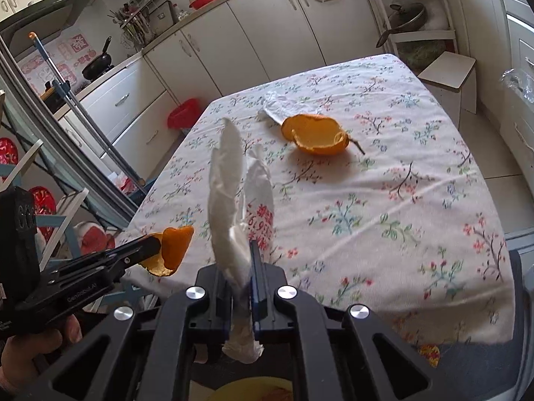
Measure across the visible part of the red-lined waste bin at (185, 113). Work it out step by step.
Real size ≈ 25.9 cm
Edges: (174, 129), (197, 99)
Size in pixels = √((197 − 174)² + (129 − 99)²) = 38 px
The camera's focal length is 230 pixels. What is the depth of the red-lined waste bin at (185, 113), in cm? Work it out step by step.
Distance = focal length × real size ÷ size in pixels = 230 × 25.9 ÷ 38 = 156.8 cm
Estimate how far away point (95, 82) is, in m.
1.070
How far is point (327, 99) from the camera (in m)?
0.353
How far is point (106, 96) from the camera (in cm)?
115.8
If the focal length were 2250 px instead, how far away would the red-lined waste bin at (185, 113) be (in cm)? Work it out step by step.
Distance = focal length × real size ÷ size in pixels = 2250 × 25.9 ÷ 38 = 1533.6 cm
